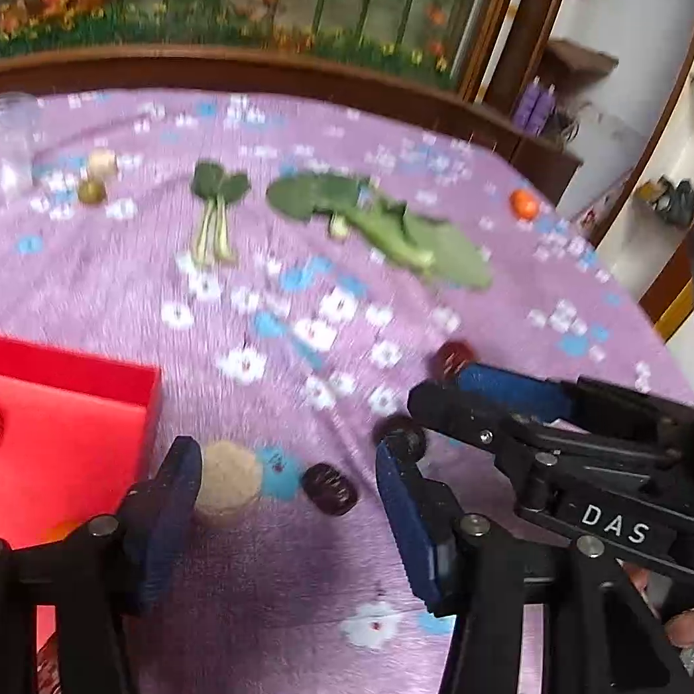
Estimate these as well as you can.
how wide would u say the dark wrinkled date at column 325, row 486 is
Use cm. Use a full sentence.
Width-wise, the dark wrinkled date at column 325, row 486 comes in at 1.8 centimetres.
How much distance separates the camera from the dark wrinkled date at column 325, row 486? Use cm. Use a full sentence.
The dark wrinkled date at column 325, row 486 sits 17.0 centimetres from the camera.
